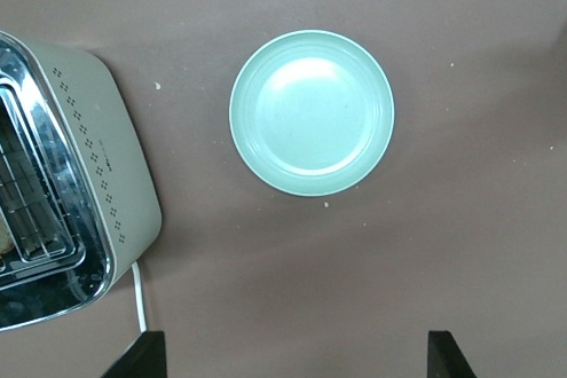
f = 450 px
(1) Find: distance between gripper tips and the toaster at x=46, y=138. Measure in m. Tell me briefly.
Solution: Around 0.305 m, I'd say.
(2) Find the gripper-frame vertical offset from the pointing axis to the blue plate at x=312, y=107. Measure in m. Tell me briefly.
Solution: Move 0.108 m up.
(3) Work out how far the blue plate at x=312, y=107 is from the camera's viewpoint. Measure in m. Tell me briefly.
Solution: Depth: 0.548 m.
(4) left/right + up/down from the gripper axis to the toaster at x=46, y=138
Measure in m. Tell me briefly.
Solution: Go 0.218 m left and 0.073 m up.
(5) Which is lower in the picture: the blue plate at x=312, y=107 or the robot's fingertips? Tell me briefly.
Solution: In the picture, the robot's fingertips appear lower than the blue plate at x=312, y=107.
